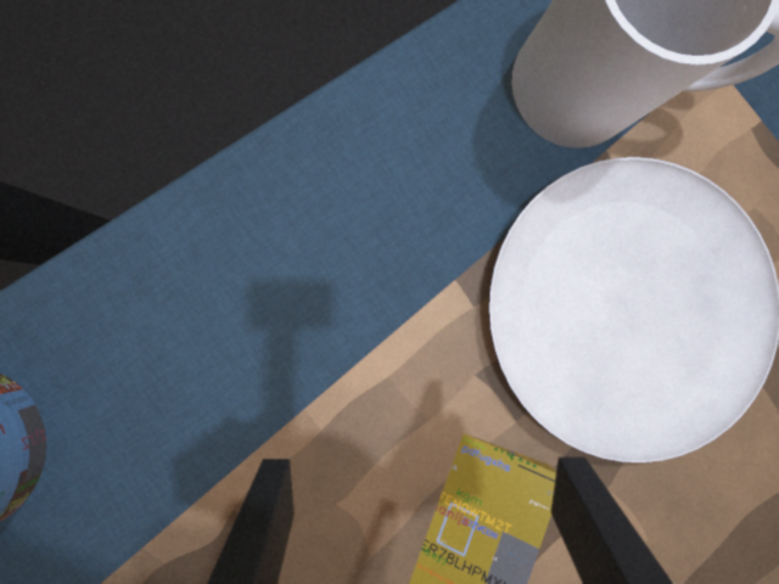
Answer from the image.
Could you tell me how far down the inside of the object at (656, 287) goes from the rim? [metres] 0.011
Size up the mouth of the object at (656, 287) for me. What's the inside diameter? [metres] 0.159
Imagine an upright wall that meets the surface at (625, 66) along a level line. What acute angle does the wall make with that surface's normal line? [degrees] 90
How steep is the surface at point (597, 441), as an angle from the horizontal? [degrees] 30
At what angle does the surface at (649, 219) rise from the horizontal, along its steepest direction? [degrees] 0
